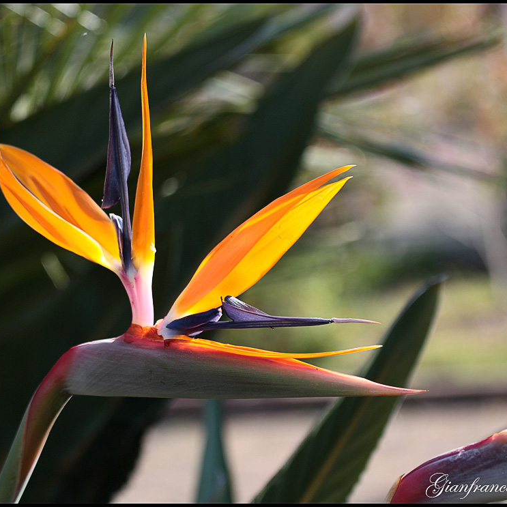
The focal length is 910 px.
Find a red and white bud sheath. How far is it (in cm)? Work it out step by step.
Position in the image: (165, 379)
Opposite edges: (26, 412), (368, 349)
Size in pixels = √((368 - 26)² + (412 - 349)²) = 348 px
Real size ≈ 15.3 cm
Depth = focal length × real size / size in pixels = 910 × 15.3 / 348 = 40.0 cm
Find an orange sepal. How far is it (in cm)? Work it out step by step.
Position in the image: (255, 246)
Opposite edges: (166, 323), (352, 166)
Size in pixels = √((352 - 166)² + (323 - 166)²) = 243 px
Real size ≈ 11.1 cm
Depth = focal length × real size / size in pixels = 910 × 11.1 / 243 = 41.6 cm
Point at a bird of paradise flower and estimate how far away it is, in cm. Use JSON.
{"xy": [187, 316], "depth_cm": 42.4}
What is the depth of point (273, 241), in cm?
41.2
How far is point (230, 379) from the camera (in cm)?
39.0
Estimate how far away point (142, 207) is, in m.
0.434
